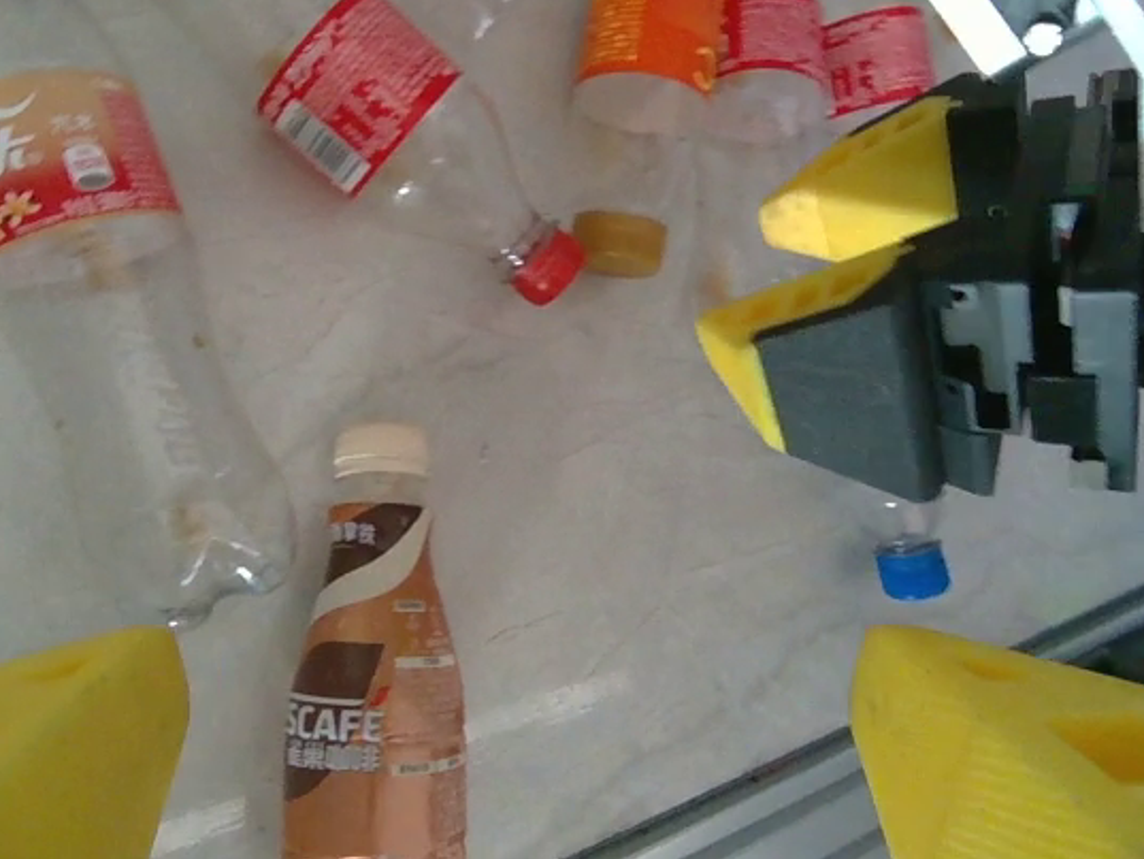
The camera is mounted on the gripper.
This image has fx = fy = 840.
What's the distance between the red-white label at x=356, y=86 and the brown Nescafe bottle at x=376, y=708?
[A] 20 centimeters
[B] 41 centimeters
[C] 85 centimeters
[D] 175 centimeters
[A]
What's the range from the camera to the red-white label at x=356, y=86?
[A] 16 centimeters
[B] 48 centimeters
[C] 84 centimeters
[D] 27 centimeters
[D]
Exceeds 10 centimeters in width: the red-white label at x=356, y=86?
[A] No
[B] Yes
[A]
